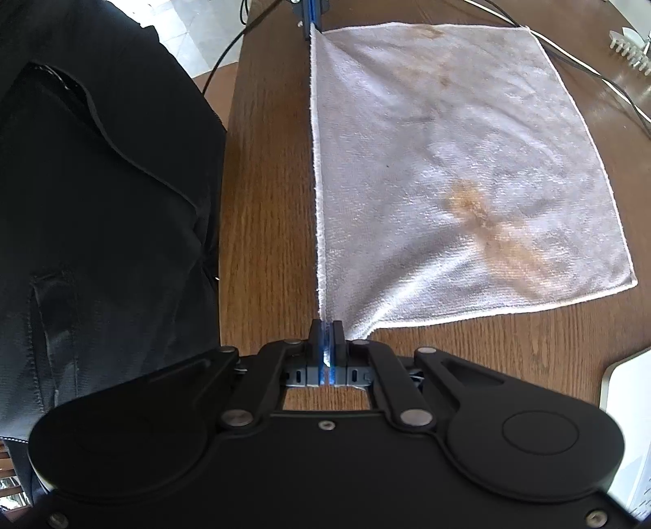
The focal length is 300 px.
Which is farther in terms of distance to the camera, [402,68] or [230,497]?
[402,68]

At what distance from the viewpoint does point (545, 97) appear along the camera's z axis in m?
0.19

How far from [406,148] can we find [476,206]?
0.07 meters

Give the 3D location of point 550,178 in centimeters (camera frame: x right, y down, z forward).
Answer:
(17.5, -7.5, 18.7)

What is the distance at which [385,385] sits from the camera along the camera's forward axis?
7.3 cm

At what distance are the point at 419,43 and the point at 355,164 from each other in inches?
6.16

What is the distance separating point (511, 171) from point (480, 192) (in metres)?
0.04

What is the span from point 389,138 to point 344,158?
39 millimetres

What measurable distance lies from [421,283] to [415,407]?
0.459 feet

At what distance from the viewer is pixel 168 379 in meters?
0.07

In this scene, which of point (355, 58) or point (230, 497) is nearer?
point (230, 497)

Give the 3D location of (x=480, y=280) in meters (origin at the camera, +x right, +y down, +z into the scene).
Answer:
(0.103, 0.005, 0.191)

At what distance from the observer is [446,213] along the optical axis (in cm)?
19.9

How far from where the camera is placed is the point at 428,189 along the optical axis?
0.668ft

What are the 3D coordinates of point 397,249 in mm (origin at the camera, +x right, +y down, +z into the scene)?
(45, -15, 200)

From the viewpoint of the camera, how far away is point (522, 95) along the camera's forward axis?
0.20 meters

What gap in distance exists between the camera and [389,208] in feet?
0.68

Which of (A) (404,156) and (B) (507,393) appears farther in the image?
(A) (404,156)

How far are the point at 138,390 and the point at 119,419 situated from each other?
0.01 metres

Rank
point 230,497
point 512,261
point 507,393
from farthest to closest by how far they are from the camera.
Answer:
1. point 512,261
2. point 507,393
3. point 230,497

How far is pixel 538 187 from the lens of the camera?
0.19 m

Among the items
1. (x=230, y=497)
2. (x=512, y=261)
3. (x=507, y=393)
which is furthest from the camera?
(x=512, y=261)

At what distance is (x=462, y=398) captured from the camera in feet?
0.20
